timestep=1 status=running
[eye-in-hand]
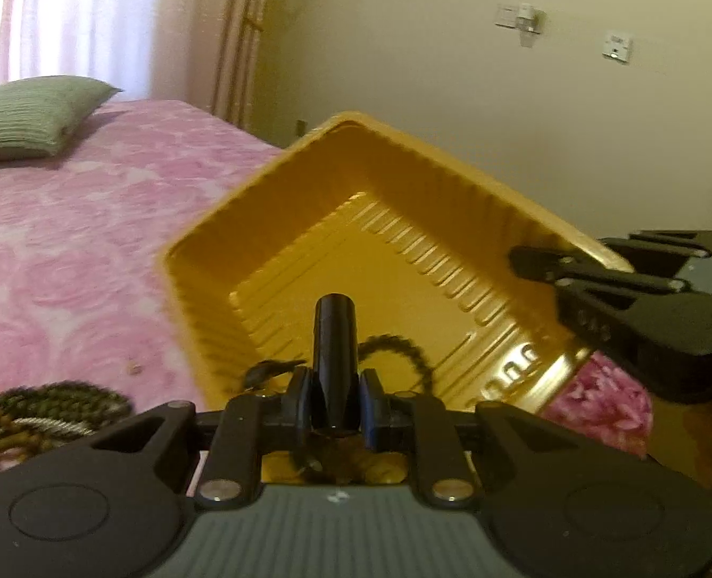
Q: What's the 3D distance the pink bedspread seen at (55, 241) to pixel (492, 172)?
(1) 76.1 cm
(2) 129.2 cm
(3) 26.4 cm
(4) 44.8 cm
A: (2)
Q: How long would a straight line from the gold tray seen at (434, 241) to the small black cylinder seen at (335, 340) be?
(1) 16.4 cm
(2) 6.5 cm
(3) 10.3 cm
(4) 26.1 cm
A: (1)
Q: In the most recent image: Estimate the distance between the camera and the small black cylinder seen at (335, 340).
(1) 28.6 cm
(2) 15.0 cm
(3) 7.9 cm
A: (2)
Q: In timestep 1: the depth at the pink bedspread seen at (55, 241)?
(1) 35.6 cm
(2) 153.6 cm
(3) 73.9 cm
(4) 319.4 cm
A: (1)
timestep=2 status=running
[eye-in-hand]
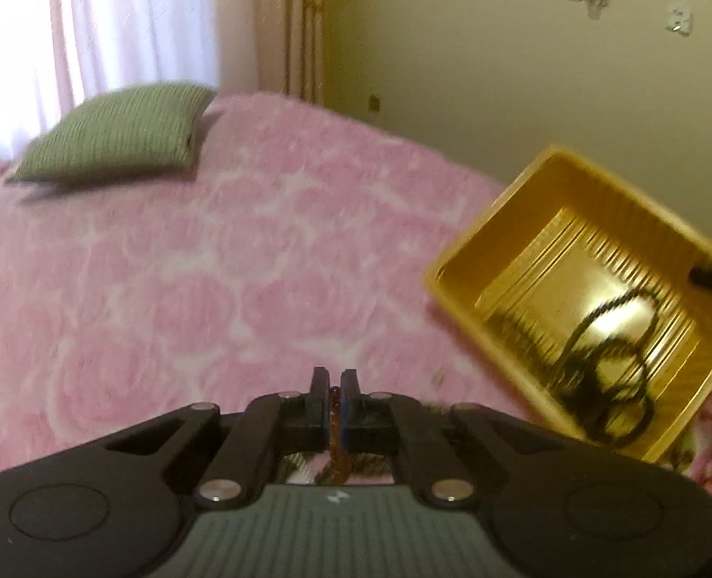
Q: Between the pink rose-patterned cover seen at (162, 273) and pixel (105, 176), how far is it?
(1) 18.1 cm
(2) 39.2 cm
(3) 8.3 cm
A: (2)
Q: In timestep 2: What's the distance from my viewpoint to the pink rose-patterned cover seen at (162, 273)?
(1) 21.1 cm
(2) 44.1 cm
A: (2)
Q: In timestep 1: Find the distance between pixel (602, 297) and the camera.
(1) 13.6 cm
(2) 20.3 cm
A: (1)
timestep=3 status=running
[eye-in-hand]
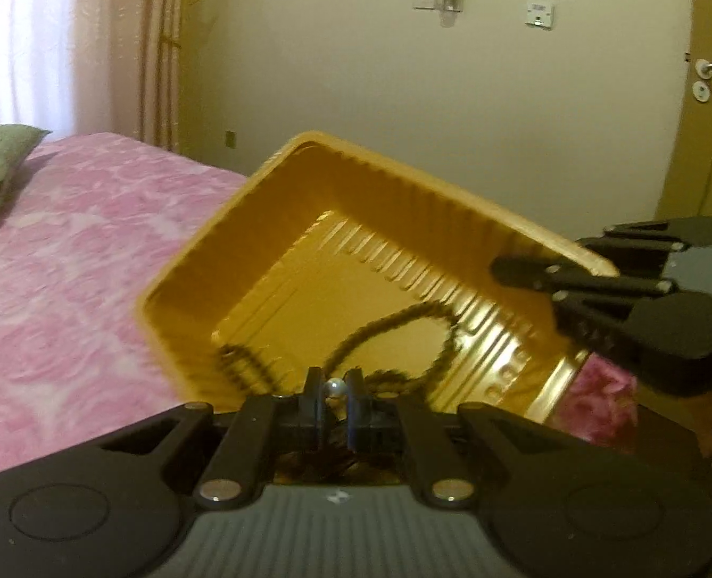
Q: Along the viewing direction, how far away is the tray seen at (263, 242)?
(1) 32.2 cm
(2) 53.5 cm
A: (1)
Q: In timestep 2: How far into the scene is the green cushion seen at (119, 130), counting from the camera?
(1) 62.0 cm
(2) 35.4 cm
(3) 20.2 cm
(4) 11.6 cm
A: (1)
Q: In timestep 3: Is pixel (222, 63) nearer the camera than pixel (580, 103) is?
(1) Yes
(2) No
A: (2)
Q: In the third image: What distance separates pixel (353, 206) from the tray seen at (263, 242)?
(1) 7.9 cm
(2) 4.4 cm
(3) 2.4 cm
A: (1)
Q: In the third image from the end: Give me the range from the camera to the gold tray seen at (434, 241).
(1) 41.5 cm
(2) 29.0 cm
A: (2)
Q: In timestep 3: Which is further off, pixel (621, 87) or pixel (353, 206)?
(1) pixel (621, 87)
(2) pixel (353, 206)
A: (1)
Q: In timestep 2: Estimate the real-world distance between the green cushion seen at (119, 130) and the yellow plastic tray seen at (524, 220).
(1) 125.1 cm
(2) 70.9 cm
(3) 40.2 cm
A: (2)
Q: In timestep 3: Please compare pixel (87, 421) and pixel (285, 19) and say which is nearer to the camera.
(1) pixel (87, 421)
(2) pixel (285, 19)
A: (1)
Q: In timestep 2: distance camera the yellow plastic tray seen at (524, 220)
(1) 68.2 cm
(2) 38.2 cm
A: (2)
